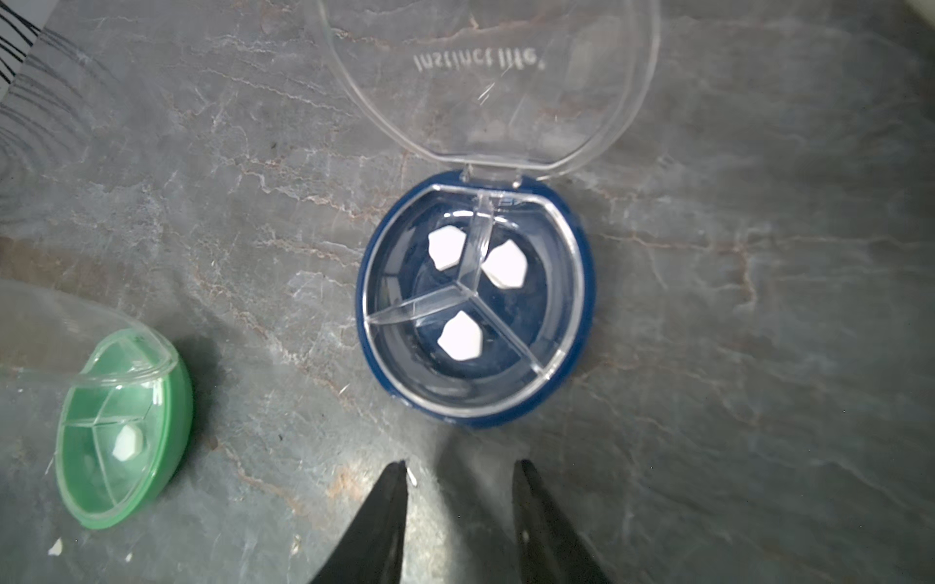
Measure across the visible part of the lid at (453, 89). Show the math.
Actual size ≈ 12.4 cm
Edges: (345, 89), (646, 89)
Size in pixels = 646 - 345 = 301 px
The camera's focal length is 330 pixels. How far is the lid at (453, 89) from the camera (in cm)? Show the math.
Depth = focal length · actual size / size in pixels = 330 · 12.4 / 301 = 13.6 cm
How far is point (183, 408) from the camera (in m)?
0.134
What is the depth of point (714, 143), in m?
0.097
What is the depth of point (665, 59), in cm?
10.6
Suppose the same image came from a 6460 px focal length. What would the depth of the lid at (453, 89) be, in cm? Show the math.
Depth = focal length · actual size / size in pixels = 6460 · 12.4 / 301 = 266.1 cm
